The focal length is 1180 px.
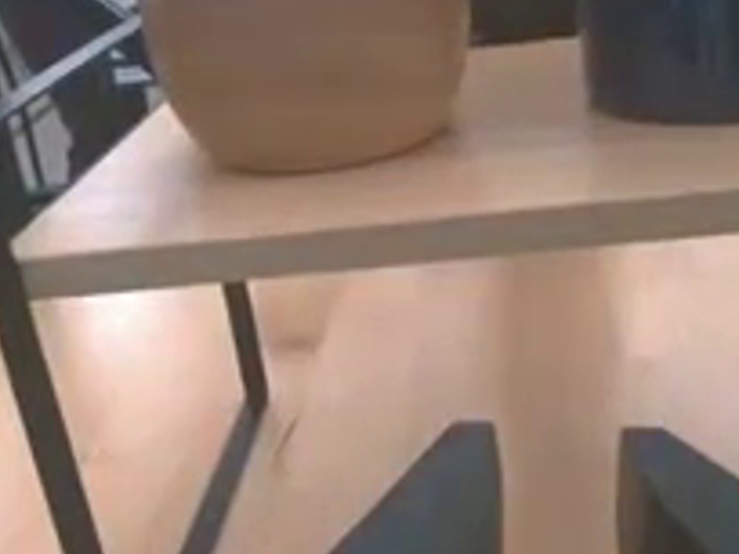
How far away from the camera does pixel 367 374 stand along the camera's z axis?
0.56 meters

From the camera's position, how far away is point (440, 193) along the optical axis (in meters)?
0.31

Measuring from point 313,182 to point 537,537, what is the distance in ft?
0.53

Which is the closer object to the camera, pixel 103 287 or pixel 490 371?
pixel 103 287

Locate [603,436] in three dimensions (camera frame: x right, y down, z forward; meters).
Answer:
(0.096, 0.065, 0.469)

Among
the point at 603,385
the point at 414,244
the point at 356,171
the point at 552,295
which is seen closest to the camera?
the point at 414,244

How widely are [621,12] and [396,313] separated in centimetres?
31.5

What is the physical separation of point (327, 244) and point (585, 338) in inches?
11.40

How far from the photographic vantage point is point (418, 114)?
34.2 centimetres

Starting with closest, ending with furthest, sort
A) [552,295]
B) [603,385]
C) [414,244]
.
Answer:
[414,244]
[603,385]
[552,295]

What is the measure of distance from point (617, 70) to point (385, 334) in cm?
28.3

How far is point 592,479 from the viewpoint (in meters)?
0.44

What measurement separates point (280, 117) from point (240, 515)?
18.6 cm

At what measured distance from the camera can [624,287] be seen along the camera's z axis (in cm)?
60.9

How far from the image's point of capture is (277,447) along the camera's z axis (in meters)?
0.51

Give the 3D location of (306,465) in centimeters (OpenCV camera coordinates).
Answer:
(-2.5, 7.8, 48.6)

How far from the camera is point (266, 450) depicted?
19.83 inches

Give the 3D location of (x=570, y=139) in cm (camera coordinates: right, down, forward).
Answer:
(5.9, -4.0, 33.9)

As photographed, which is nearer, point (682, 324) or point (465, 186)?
point (465, 186)

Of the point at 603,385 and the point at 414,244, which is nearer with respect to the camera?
the point at 414,244

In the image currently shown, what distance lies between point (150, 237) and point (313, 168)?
0.06m

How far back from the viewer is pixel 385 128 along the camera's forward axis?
339 millimetres

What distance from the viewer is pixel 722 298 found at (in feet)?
1.89
